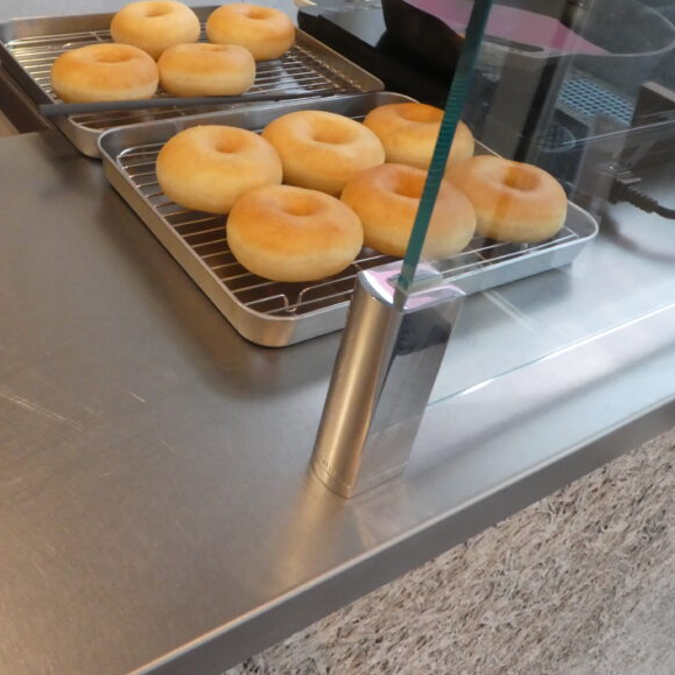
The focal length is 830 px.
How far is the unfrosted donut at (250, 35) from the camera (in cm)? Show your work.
Endpoints: (211, 12), (292, 45)
Actual span ≈ 8.4 cm
Span in pixels = √((292 − 211)² + (45 − 12)²) = 87 px
Depth = focal length × actual span / span in pixels = 830 × 8.4 / 87 = 80.1 cm
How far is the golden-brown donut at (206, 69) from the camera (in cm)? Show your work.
Endpoints: (157, 69), (256, 69)
Actual span ≈ 8.3 cm
Span in pixels = 256 − 157 = 99 px
Depth = focal length × actual span / span in pixels = 830 × 8.3 / 99 = 69.6 cm
